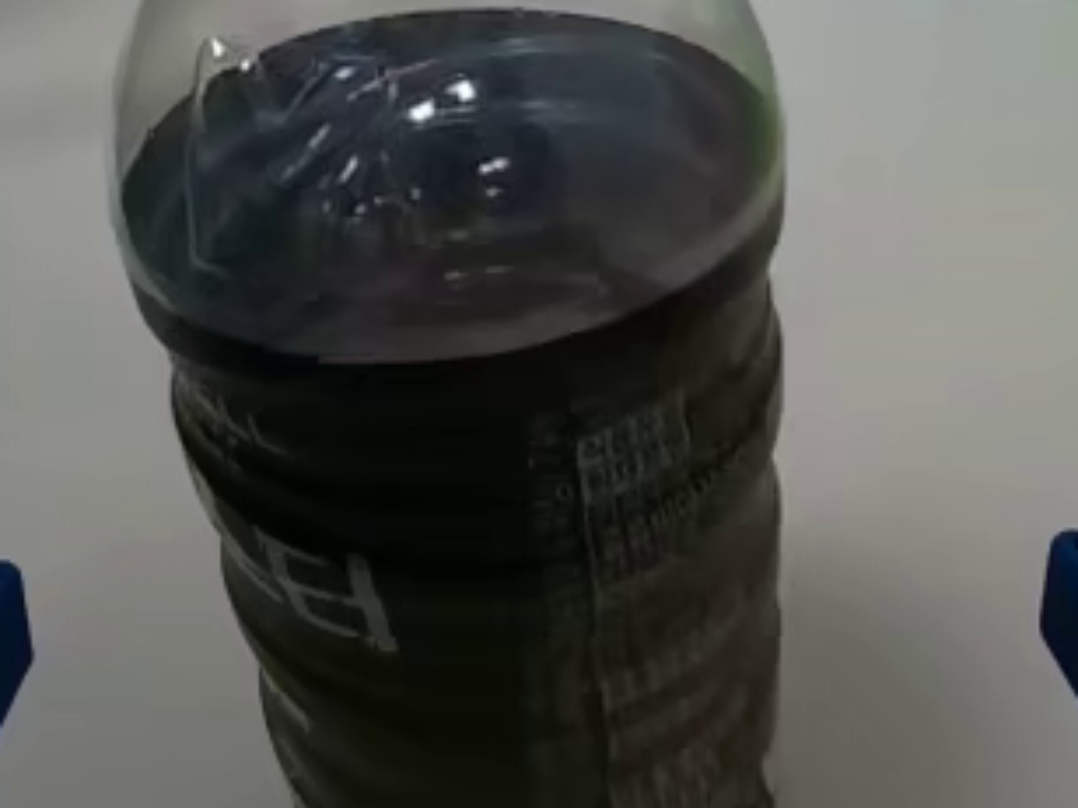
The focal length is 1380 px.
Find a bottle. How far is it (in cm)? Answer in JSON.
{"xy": [453, 208], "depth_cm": 11.5}
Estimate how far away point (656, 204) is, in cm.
12.2
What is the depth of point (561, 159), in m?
0.118
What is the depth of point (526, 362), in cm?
11.7
